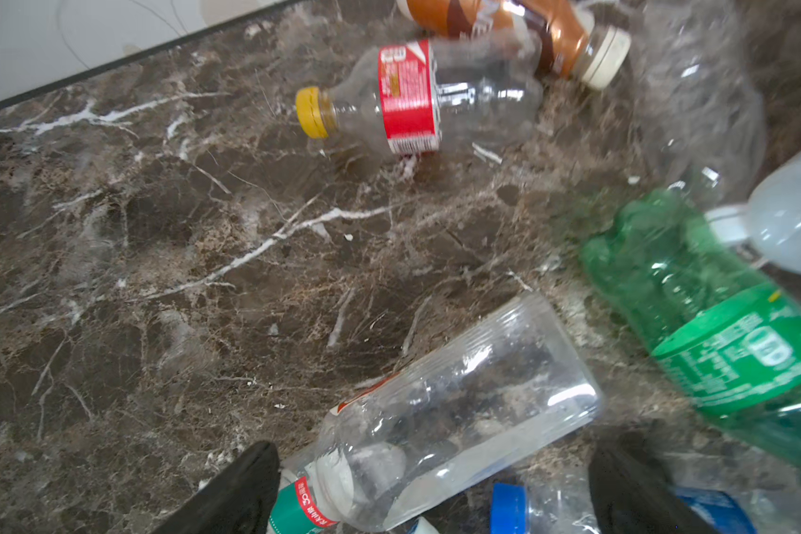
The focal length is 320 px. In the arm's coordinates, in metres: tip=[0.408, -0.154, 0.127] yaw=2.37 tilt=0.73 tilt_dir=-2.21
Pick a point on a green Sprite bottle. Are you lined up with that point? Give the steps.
Green Sprite bottle: pixel (756, 362)
Going straight down, the gripper lands at: (450, 412)
Error right in the picture ≈ 0.133 m
Error up in the picture ≈ 0.027 m
Picture right, in the arm's axes = (cos(yaw), sin(yaw)) = (cos(2.37), sin(2.37)) = (-0.717, 0.697)
Picture up, in the arm's axes = (-sin(yaw), cos(yaw)) = (-0.697, -0.717)
Move = error right * picture right + error up * picture up = 0.133 * (-0.717, 0.697) + 0.027 * (-0.697, -0.717) = (-0.114, 0.073) m
Target = tip + move = (0.408, -0.154) + (-0.114, 0.073) = (0.294, -0.081) m
Length of the move = sqrt((-0.114)^2 + 0.073^2) = 0.135 m
Lined up (within 0.02 m)? 0.135 >= 0.02, so no
